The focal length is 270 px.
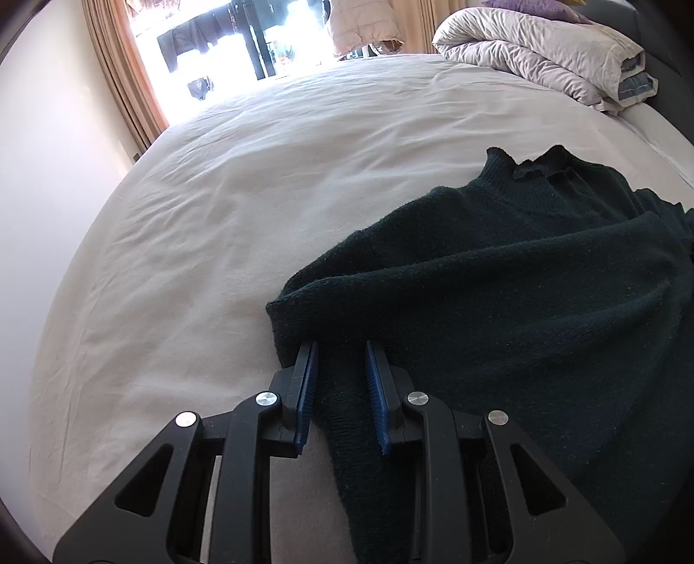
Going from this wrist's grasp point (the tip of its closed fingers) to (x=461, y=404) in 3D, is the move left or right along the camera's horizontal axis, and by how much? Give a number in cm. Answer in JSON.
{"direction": "right", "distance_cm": 5.6}

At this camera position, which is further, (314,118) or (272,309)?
(314,118)

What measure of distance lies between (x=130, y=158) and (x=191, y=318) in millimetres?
2198

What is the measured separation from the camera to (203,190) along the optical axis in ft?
0.89

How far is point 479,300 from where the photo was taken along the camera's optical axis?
0.13 m

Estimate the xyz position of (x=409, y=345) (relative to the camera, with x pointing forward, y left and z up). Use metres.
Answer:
(0.126, -0.034, -0.031)

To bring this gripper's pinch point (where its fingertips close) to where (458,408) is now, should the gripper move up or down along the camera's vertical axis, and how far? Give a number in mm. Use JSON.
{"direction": "down", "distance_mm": 24}

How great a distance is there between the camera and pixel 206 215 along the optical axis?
23.7 centimetres

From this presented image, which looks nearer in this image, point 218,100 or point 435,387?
point 435,387

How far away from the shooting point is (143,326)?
162mm

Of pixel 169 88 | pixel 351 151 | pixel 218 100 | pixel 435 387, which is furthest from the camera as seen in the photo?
pixel 169 88

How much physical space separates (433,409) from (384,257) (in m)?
0.09

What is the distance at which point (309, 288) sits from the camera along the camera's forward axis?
0.13m

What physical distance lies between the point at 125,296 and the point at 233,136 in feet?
1.11

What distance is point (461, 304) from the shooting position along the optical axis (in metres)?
0.13

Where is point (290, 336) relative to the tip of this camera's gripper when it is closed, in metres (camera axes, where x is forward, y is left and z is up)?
(-0.007, 0.023, 0.009)

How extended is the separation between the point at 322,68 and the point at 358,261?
109.7cm

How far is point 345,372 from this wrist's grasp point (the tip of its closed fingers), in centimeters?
1.3

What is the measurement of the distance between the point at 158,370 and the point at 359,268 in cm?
14.5

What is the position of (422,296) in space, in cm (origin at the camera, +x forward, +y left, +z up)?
(13.0, -4.1, -0.8)

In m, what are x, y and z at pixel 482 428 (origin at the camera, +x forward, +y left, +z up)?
(0.065, -0.044, -0.045)

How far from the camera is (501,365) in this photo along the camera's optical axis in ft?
0.36

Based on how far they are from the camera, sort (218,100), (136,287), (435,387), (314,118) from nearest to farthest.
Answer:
1. (435,387)
2. (136,287)
3. (314,118)
4. (218,100)

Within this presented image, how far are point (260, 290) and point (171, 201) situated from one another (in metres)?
0.22

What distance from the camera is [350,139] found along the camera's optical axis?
0.955 feet

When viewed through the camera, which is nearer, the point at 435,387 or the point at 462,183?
the point at 435,387

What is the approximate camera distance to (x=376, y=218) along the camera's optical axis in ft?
0.64
